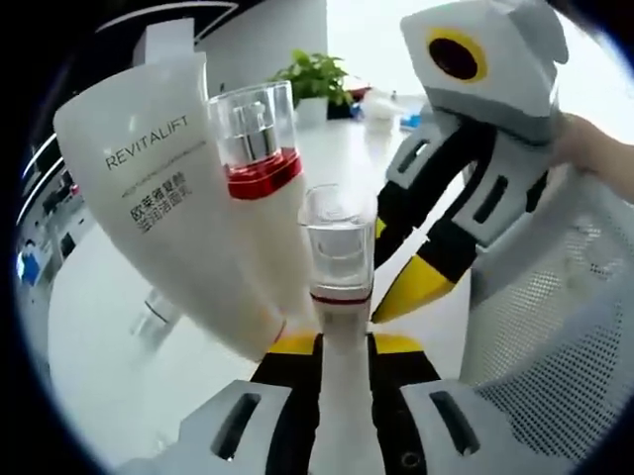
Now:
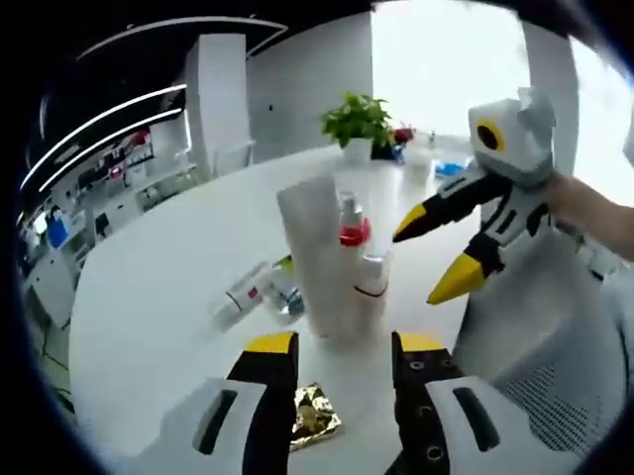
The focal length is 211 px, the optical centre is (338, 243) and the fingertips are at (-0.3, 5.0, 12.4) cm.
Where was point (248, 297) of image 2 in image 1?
[169, 304]
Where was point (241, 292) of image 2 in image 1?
[160, 299]
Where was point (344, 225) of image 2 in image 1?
[239, 162]
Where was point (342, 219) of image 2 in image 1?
[229, 146]
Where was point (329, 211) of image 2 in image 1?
[189, 122]
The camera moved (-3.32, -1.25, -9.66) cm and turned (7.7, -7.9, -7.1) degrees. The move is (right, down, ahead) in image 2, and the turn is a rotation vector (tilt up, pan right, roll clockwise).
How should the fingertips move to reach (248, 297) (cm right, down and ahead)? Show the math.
In image 1: (169, 304)
Lens distortion: too large to triangulate
Estimated depth ≈ 26.8 cm
Right of the camera ≈ -12.6 cm
Down from the camera ≈ 7.5 cm
From the fingertips = (right, down, depth) - fingertips = (-12.6, 7.5, 26.8) - (-0.3, 5.0, 12.4) = (-12.3, 2.5, 14.4) cm
If I closed now, would that point be between the fingertips? no
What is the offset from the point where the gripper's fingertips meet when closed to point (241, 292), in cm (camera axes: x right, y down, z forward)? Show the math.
In image 1: (160, 299)
Lens distortion: too large to triangulate
Estimated depth ≈ 26.3 cm
Right of the camera ≈ -13.3 cm
Down from the camera ≈ 6.8 cm
From the fingertips = (right, down, depth) - fingertips = (-13.3, 6.8, 26.3) - (-0.3, 5.0, 12.4) = (-13.0, 1.8, 13.9) cm
If I closed now, would that point be between the fingertips? no
